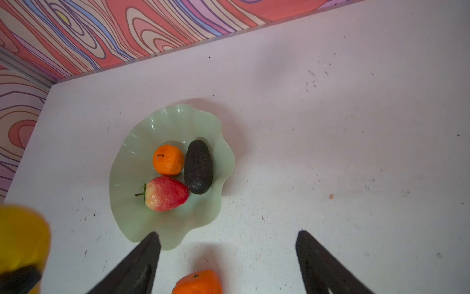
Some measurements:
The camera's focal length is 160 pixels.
gap fingertips the small round orange at pixel column 169, row 157 = 9.3 inches.
gap fingertips the fruit bowl at pixel column 177, row 125 = 10.6 inches.
